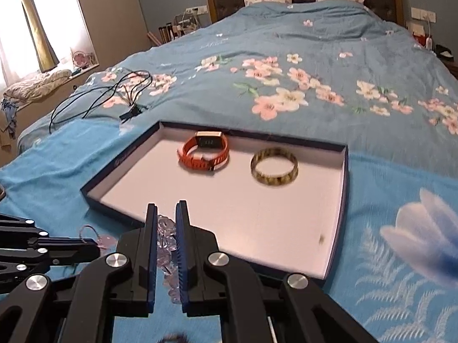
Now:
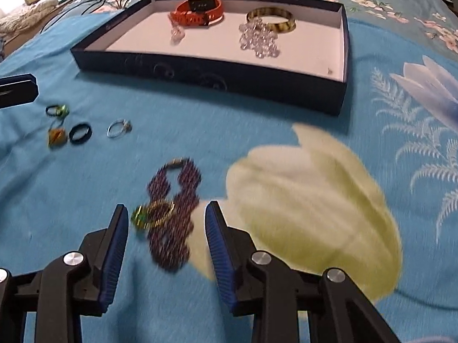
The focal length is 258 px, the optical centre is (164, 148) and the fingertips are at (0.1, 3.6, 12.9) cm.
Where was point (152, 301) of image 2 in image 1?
out of view
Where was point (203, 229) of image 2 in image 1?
out of view
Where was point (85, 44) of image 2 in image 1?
[94, 183]
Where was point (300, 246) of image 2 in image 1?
out of view
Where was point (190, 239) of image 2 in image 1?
out of view
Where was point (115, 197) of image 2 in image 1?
out of view
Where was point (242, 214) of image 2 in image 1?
out of view
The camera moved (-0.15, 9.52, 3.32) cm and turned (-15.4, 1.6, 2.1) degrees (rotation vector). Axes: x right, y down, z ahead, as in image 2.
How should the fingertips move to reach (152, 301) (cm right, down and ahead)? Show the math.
Same point in image 1: out of view, so can't triangulate
Estimated depth ≈ 11.7 cm
Right of the camera ≈ -0.6 cm
Down from the camera ≈ 8.0 cm
Offset = (right, down, depth) − fingertips = (-0.6, 8.0, 11.7) − (0.1, 3.6, 12.9) = (-0.7, 4.4, -1.2) cm
Between the fingers? no
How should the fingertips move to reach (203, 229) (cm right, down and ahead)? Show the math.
Same point in image 1: out of view, so can't triangulate
Estimated depth ≈ 13.9 cm
Right of the camera ≈ 2.2 cm
Down from the camera ≈ 4.6 cm
Offset = (right, down, depth) − fingertips = (2.2, 4.6, 13.9) − (0.1, 3.6, 12.9) = (2.1, 1.0, 1.0) cm
Between the fingers? maybe
